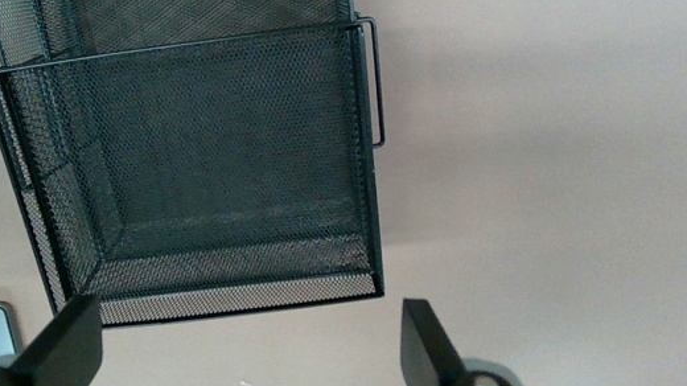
**Left or right: where is the basket at (179,103) relative to the jaws? Format: JSON**
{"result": "left"}

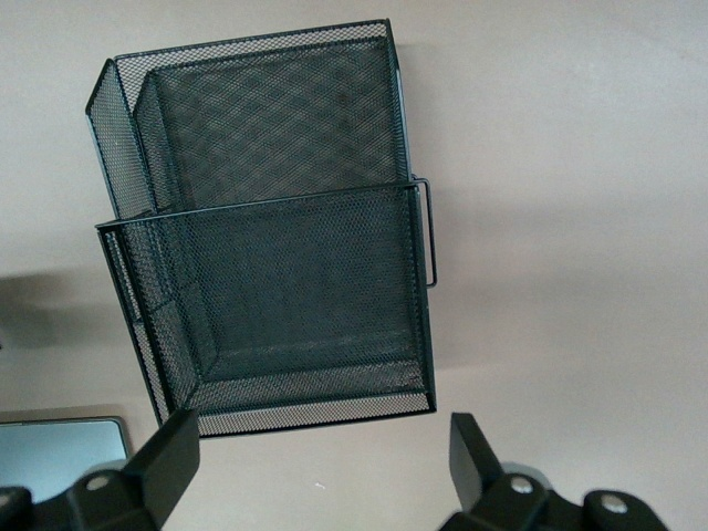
**Left or right: where is the basket at (263,242) relative to the jaws? Format: JSON**
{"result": "left"}

